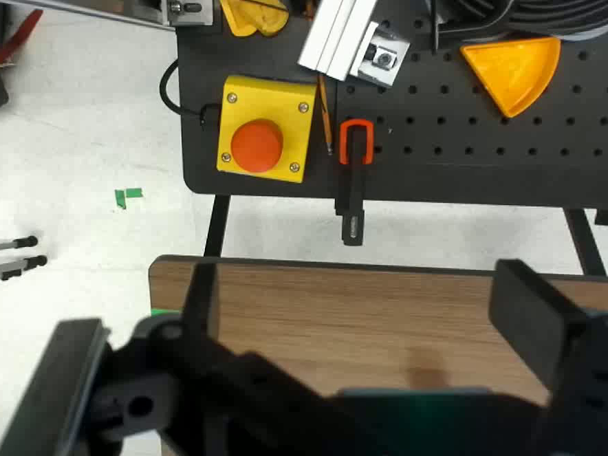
Pixel (76, 440) and pixel (252, 117): which one is nearer to the camera?

Pixel (76, 440).

Pixel (78, 81) and pixel (425, 195): which one is nearer to the camera?

Pixel (425, 195).

Pixel (277, 153) and pixel (15, 99): which one is nearer to the camera?

Pixel (277, 153).

Can you measure pixel (78, 81) to pixel (277, 153)?

1.013 meters.

depth from camera for pixel (591, 104)

0.420 meters.

So how far is pixel (252, 117) from pixel (15, 99)?

1.084 meters.

